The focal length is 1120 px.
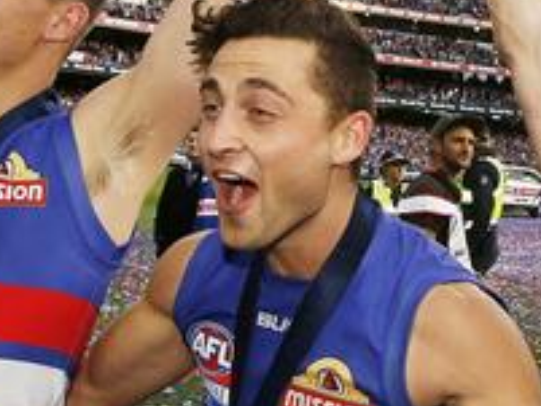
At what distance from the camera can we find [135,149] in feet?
9.60

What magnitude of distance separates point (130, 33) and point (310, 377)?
56.3 m

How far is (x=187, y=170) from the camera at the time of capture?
8.26m

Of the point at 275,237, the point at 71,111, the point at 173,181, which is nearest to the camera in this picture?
the point at 275,237

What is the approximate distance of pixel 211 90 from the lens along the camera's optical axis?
8.27ft

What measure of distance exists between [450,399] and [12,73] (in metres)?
1.45

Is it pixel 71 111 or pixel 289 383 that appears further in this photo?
pixel 71 111

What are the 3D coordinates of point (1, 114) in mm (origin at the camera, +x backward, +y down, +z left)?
(-2994, -233, 677)

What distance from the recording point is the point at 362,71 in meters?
2.59

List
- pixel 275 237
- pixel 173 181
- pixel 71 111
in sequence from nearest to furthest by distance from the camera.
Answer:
1. pixel 275 237
2. pixel 71 111
3. pixel 173 181

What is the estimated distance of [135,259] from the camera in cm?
1805

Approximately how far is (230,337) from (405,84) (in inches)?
2397

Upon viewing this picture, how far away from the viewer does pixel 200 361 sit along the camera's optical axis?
276 cm

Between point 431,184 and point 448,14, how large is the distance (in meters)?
56.8

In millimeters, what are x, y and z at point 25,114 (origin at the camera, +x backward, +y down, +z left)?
(-2937, -229, 606)

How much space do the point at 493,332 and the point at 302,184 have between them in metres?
0.53

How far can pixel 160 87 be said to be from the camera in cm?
294

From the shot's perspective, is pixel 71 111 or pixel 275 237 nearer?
pixel 275 237

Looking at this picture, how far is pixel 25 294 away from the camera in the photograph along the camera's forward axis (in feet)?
8.80

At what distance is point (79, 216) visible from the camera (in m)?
2.77

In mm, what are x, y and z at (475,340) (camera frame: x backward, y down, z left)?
(-2424, 299, -444)

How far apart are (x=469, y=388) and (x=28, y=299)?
3.36 ft
